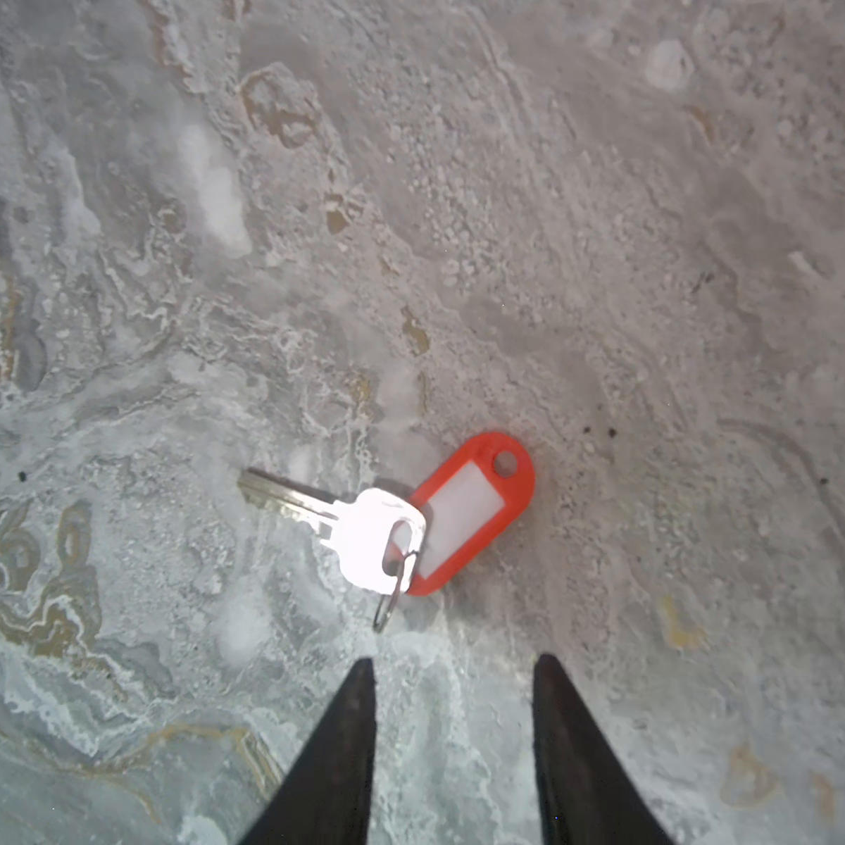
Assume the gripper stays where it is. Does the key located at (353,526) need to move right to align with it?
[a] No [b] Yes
b

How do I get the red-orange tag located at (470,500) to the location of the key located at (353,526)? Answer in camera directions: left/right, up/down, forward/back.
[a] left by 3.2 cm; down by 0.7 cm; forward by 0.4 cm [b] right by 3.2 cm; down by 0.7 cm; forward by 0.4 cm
a

